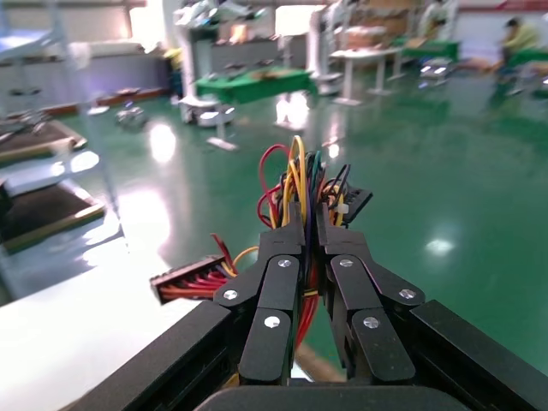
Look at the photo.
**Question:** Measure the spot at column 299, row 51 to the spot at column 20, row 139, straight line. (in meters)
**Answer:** I get 5.73 metres.

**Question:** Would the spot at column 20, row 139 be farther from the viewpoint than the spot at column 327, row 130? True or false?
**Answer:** false

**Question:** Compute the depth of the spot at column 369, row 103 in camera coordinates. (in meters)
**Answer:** Close to 5.15 metres.

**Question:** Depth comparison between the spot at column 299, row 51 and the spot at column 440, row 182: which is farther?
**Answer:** I think the spot at column 299, row 51.

